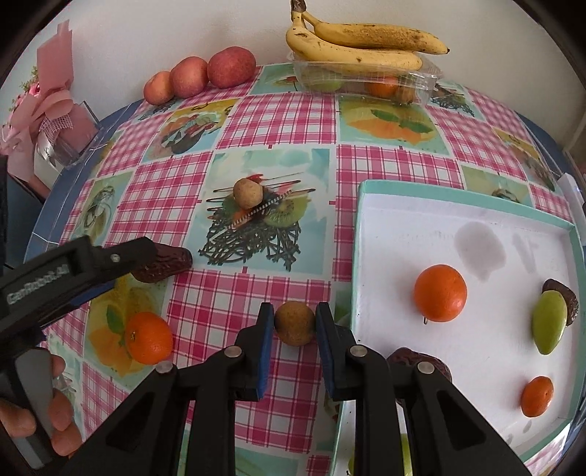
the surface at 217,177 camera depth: 19.4 centimeters
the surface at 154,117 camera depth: 27.5 centimeters
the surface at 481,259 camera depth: 13.1 centimeters
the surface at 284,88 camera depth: 25.2 centimeters
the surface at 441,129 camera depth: 18.3 centimeters
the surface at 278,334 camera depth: 12.6 centimeters
